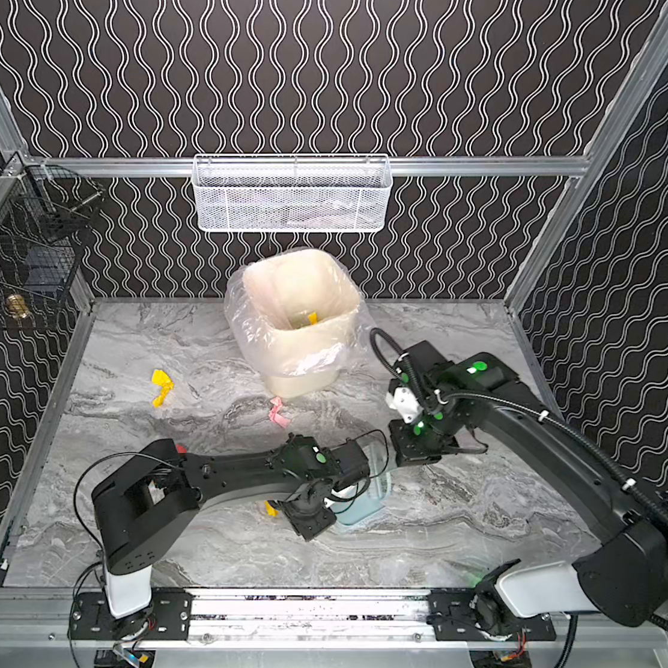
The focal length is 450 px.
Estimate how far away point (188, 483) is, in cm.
47.6
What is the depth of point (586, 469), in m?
0.457
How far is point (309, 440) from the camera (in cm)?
64.0
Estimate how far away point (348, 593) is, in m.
0.795
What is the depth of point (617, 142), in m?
0.888
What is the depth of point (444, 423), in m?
0.623
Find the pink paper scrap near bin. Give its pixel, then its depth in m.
(277, 404), 1.000 m
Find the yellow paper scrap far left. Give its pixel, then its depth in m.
(158, 376), 1.059 m
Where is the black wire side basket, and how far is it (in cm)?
(20, 271), 94.7 cm
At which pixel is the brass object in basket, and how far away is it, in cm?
(16, 305), 83.4 cm
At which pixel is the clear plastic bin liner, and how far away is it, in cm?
(291, 313), 105.9 cm
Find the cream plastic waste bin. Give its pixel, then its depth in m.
(304, 303), 1.040 m
